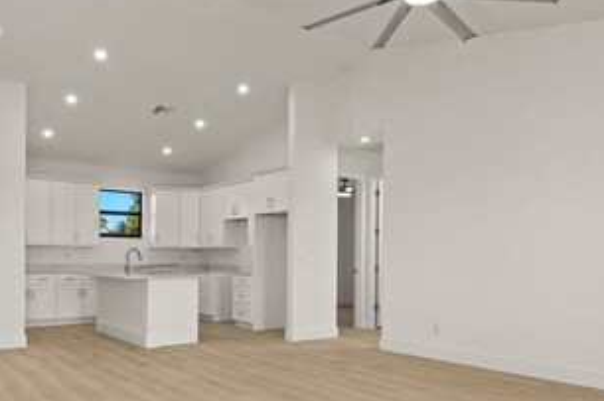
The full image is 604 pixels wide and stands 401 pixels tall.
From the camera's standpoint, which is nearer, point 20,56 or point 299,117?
point 20,56

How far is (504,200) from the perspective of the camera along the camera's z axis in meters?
5.55

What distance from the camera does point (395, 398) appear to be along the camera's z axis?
13.3 feet

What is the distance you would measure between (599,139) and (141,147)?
20.8 ft

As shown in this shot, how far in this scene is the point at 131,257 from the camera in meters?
9.01

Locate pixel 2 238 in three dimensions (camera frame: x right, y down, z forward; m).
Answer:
(-3.65, 0.46, 5.88)

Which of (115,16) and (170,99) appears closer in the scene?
(115,16)

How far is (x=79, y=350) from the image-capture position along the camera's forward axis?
5.73 m

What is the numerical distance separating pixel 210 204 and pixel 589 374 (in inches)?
248

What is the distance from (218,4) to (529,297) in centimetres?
429

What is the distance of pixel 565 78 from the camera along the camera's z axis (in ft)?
17.3

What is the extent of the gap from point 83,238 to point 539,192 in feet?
21.9

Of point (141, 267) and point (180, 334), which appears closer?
point (180, 334)

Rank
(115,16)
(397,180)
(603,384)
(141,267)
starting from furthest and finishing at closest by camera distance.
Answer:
(141,267) > (397,180) > (115,16) > (603,384)

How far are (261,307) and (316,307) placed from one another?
119cm

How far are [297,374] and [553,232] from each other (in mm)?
2791

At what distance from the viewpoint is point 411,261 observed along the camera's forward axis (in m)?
6.23

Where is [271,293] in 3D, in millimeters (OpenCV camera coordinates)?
(-534, 1530, 8136)

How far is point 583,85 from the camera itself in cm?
515

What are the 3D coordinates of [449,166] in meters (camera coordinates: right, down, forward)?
(1.60, -0.32, 6.06)

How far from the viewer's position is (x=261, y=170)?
8746 millimetres

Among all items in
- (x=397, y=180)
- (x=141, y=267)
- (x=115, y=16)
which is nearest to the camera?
(x=115, y=16)

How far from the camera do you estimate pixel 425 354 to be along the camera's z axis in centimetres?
589
